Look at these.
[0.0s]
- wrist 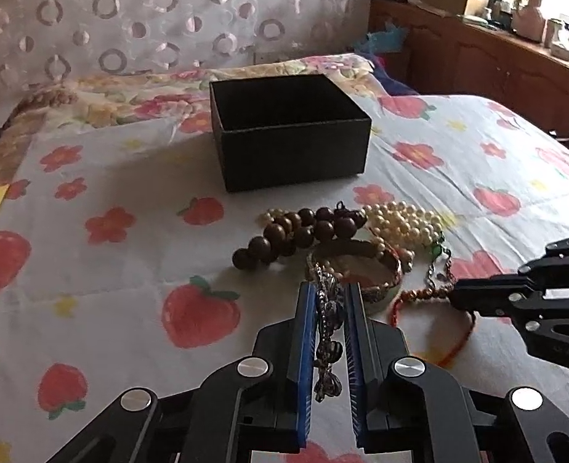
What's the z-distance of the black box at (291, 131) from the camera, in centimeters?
28.8
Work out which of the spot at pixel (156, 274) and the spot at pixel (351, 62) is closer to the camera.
spot at pixel (156, 274)
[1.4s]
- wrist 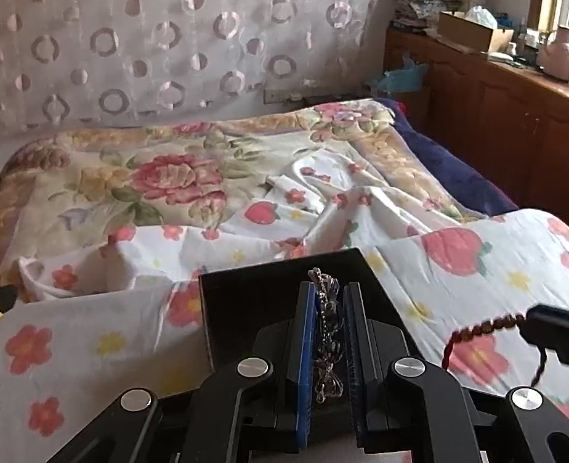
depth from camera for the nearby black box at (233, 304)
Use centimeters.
28.8
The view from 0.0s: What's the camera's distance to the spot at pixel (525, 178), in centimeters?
34.8
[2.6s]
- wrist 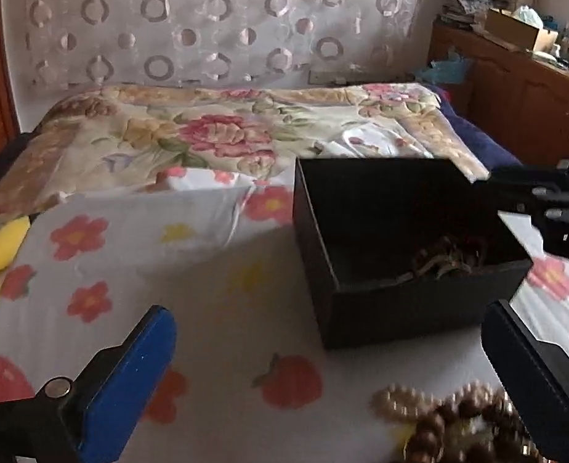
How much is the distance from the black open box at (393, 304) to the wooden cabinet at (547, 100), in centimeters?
161.0
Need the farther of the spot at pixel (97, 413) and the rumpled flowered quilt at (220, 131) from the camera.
rumpled flowered quilt at (220, 131)
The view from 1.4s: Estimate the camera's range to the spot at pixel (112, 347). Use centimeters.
28.8
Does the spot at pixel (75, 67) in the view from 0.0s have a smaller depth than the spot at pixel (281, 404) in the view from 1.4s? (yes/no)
No
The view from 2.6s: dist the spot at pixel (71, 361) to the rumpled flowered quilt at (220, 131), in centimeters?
92.5
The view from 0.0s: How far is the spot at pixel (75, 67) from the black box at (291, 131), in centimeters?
202.1
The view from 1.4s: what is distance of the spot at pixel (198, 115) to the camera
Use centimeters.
196.7
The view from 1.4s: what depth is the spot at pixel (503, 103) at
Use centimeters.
134.9
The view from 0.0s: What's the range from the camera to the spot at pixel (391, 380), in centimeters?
7.8
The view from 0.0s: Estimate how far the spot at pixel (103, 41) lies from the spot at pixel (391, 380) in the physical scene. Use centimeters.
217.3
